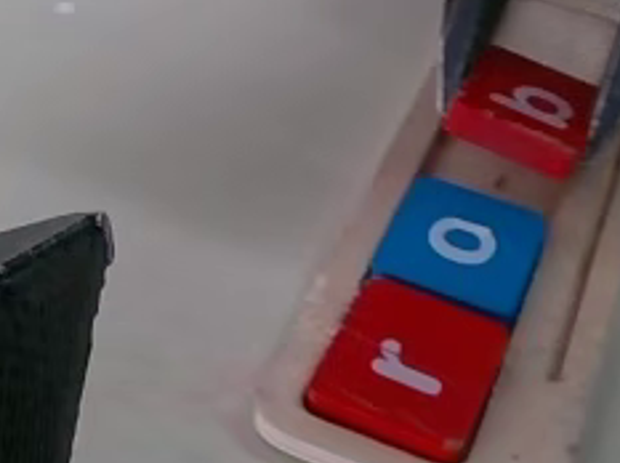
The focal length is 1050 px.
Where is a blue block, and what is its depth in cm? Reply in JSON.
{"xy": [464, 246], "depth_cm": 22.1}
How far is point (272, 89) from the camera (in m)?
0.261
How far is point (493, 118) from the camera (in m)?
0.242
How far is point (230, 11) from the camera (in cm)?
28.2
